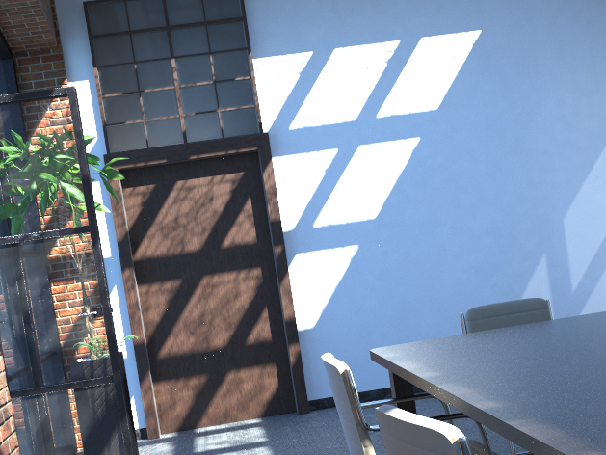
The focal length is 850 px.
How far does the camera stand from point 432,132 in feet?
24.9

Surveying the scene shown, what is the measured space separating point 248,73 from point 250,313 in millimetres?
2053

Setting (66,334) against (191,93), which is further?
(191,93)

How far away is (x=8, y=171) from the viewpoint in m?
4.63

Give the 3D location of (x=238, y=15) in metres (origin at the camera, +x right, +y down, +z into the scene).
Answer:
(-0.55, -1.78, 7.40)

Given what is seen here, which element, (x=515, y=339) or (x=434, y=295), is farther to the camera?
(x=434, y=295)

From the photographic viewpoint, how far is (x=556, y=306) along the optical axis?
7.66 m

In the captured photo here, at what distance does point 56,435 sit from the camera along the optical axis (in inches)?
181

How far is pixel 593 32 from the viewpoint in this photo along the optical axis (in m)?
7.80

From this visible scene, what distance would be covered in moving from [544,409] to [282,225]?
193 inches

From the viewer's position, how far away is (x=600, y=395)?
270 centimetres

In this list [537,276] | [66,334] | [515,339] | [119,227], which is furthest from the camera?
[537,276]

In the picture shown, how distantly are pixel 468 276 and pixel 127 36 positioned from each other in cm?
358

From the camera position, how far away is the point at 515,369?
133 inches

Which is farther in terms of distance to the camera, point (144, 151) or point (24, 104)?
point (144, 151)

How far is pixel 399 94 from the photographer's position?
7579 millimetres

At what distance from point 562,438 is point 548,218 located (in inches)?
223

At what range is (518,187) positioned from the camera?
7.67 meters

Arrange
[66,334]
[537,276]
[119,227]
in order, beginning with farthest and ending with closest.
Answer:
[537,276]
[119,227]
[66,334]

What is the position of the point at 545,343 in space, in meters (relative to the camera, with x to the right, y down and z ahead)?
(1.13, 0.54, 3.96)

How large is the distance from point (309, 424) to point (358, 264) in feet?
4.91

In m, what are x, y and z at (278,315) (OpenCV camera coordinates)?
(-0.21, 0.77, 7.43)

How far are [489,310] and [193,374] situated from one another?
3170 millimetres
